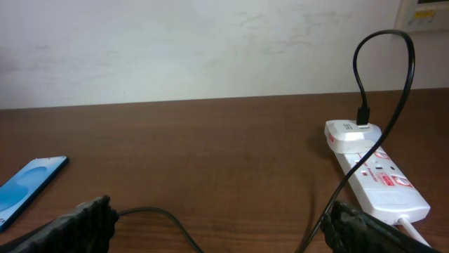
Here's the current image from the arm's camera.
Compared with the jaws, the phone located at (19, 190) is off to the left.
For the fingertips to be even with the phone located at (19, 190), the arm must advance 20.9 centimeters.
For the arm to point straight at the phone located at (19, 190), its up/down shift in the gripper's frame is 17.1 centimeters down.
